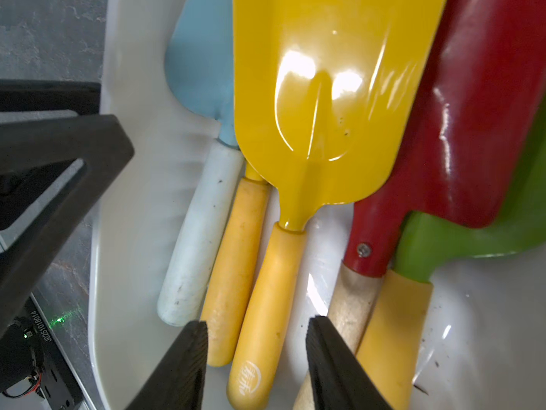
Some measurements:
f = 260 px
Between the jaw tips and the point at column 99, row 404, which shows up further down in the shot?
The point at column 99, row 404.

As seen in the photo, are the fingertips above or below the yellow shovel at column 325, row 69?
Below.

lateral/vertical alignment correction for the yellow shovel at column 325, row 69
Right 2.3 cm; up 8.4 cm.

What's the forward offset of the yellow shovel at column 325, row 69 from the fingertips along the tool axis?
Approx. 3.9 cm.

